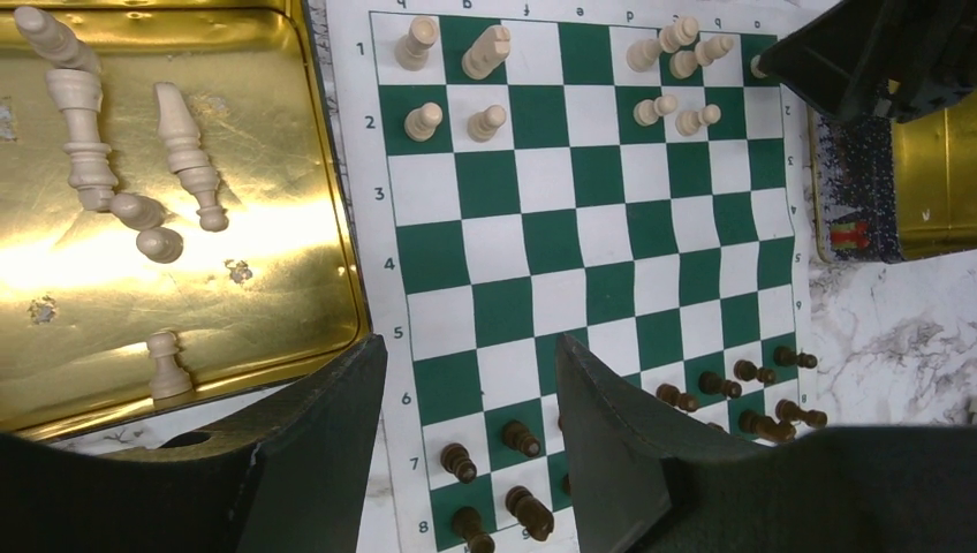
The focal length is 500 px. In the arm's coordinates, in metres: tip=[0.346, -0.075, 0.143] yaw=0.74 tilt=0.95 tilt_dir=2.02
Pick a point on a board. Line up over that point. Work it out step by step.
Board: pixel (595, 227)
Where the gripper would land: (390, 322)
Error right in the picture ≈ 0.126 m
Error up in the picture ≈ 0.056 m
Picture right, in the arm's axes = (cos(yaw), sin(yaw)) = (cos(0.74), sin(0.74)) = (0.738, 0.674)
Picture up, in the arm's axes = (-sin(yaw), cos(yaw)) = (-0.674, 0.738)
Move = error right * picture right + error up * picture up = 0.126 * (0.738, 0.674) + 0.056 * (-0.674, 0.738) = (0.055, 0.126) m
Goal = tip + move = (0.346, -0.075) + (0.055, 0.126) = (0.401, 0.051) m
Distance to move = sqrt(0.055^2 + 0.126^2) = 0.137 m
Lined up before moving (within 0.02 m)? 0.137 >= 0.02, so no
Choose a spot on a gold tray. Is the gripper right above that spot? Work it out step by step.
Gold tray: pixel (263, 327)
Where the gripper would land: (390, 322)
Error right in the picture ≈ -0.062 m
Error up in the picture ≈ -0.001 m
Picture right, in the arm's axes = (cos(yaw), sin(yaw)) = (cos(0.74), sin(0.74)) = (0.738, 0.674)
Picture up, in the arm's axes = (-sin(yaw), cos(yaw)) = (-0.674, 0.738)
Move = error right * picture right + error up * picture up = -0.062 * (0.738, 0.674) + (-0.001) * (-0.674, 0.738) = (-0.045, -0.043) m
Goal = tip + move = (0.346, -0.075) + (-0.045, -0.043) = (0.301, -0.118) m
Distance to move = sqrt((-0.045)^2 + (-0.043)^2) = 0.062 m
Lined up (within 0.02 m)? 0.062 >= 0.02, so no
